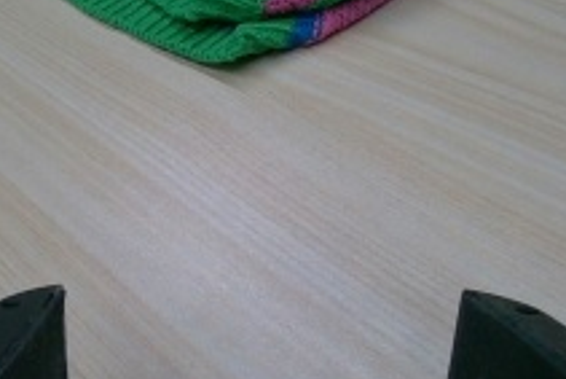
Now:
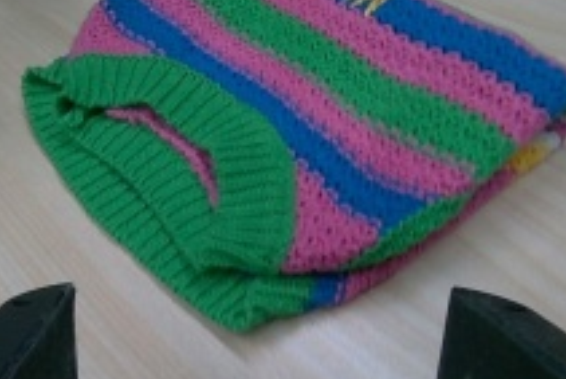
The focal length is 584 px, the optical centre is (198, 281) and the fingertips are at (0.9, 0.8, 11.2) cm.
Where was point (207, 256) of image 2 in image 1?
[198, 5]
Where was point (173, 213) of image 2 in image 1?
out of view
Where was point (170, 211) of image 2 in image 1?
out of view
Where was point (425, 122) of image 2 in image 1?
out of view
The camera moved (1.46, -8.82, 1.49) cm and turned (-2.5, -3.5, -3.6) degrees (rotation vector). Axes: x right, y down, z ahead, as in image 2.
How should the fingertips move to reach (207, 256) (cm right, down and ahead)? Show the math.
Match in image 1: (198, 5)
Lens distortion: small
With the camera's turn undone = (198, 5) rotated by (2.5, 3.5, 3.6) degrees = (253, -26)
Disparity in y = -26 - 256 = -282 px
Pixels from centre = -26 - 281 = -307 px
Depth = (focal length * move down - pixels from centre * move ahead) / disparity = (584 * (-8.82) - (-307) * 1.49) / (-282) = (-5150.88 - (-457.43)) / (-282) = -4693.45 / (-282) = 16.6 cm
Right of the camera = (x - centre x) * depth / focal length = (207 - 198) * 16.6 / 584 = 0.3 cm
Down from the camera = (y - centre y) * depth / focal length = (256 - 281) * 16.6 / 584 = -0.7 cm
Offset = (right, down, depth) - fingertips = (0.3, -0.7, 16.6) - (0.9, 0.8, 11.2) = (-0.6, -1.5, 5.4) cm
Between the fingers? no
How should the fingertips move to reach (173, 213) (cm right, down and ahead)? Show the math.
Match in image 1: out of view, so can't triangulate
Depth by eye ~ 18.3 cm
Right of the camera = (x - centre x) * depth / focal length = (173 - 198) * 18.3 / 584 = -0.8 cm
Down from the camera = (y - centre y) * depth / focal length = (213 - 281) * 18.3 / 584 = -2.1 cm
Offset = (right, down, depth) - fingertips = (-0.8, -2.1, 18.3) - (0.9, 0.8, 11.2) = (-1.7, -2.9, 7.1) cm
Between the fingers? no
